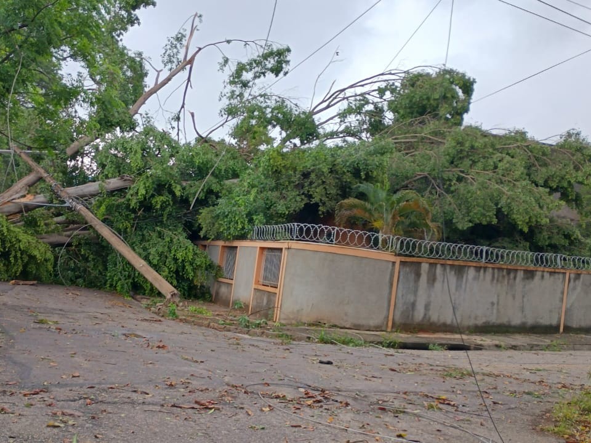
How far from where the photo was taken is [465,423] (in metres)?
5.65

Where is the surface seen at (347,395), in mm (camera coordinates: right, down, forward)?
(531, 1793, 6414)

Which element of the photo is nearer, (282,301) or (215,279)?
(282,301)

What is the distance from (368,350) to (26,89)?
23.7 feet

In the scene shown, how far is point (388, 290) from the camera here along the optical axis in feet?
41.1

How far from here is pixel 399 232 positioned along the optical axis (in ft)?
44.6

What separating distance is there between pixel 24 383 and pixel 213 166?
1250 centimetres

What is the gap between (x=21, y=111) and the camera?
10804 millimetres

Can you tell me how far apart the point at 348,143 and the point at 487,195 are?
3.72m

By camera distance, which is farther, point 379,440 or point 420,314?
point 420,314

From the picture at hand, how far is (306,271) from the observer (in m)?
12.3

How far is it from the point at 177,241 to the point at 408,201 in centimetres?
648

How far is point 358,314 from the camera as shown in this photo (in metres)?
12.4

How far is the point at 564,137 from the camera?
1733 cm

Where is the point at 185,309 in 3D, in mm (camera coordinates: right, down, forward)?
(-2495, 1992, 13939)

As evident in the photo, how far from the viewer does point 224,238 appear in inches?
630

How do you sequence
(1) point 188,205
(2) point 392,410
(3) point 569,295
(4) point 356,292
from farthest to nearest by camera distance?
(1) point 188,205
(3) point 569,295
(4) point 356,292
(2) point 392,410

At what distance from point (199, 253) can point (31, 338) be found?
27.8 ft

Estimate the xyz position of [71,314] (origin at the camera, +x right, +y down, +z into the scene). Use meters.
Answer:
(-4.21, 1.76, 11.42)

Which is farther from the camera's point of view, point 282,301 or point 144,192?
point 144,192

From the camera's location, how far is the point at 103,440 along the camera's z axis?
165 inches

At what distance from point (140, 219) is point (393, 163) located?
7289 mm

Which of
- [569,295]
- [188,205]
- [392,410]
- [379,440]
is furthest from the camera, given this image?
[188,205]
